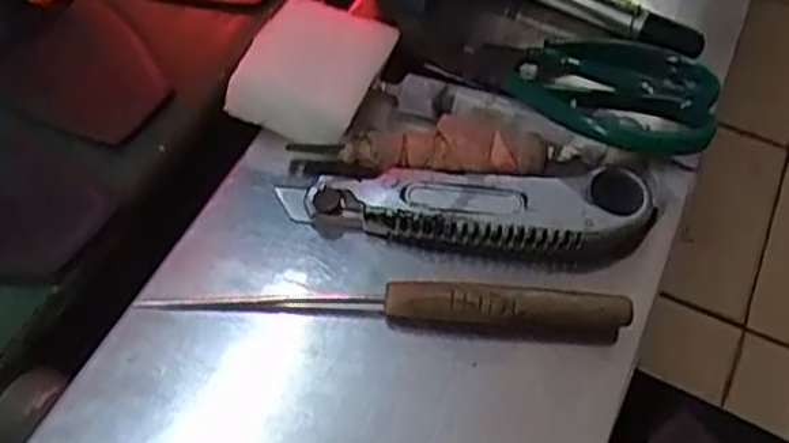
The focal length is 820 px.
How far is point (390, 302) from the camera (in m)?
0.336
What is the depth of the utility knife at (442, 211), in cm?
37.0
